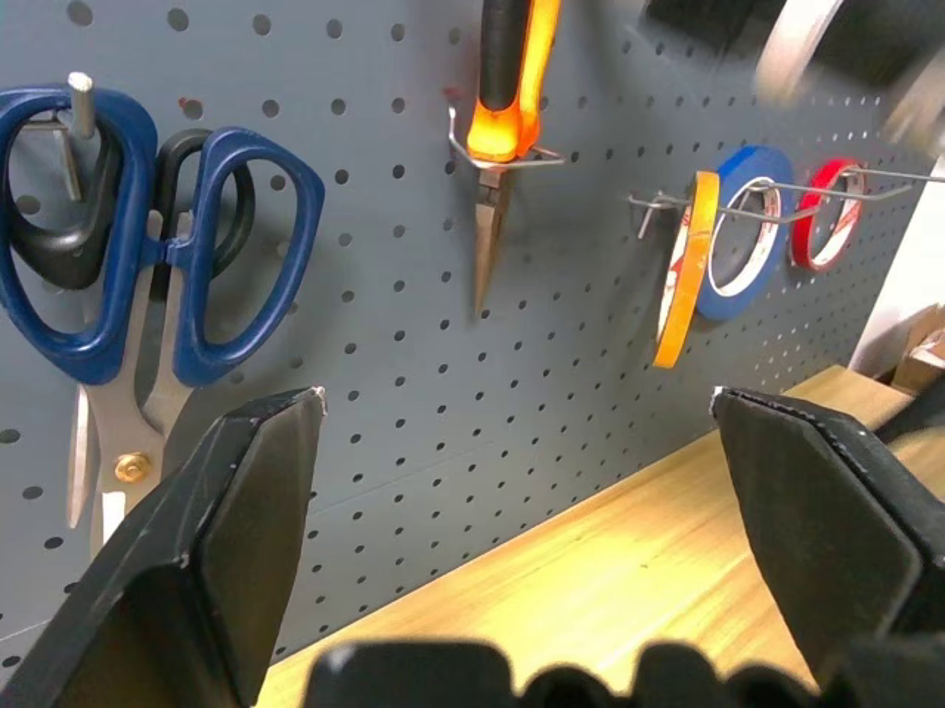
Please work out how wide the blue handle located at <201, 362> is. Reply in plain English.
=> In reality, the blue handle located at <201, 362> is 3.8cm wide.
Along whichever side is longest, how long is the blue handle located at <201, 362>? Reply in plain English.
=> The physical length of the blue handle located at <201, 362> comes to roughly 7.6cm.
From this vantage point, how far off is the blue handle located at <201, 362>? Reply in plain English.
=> The range from the camera to the blue handle located at <201, 362> is 17.3cm.
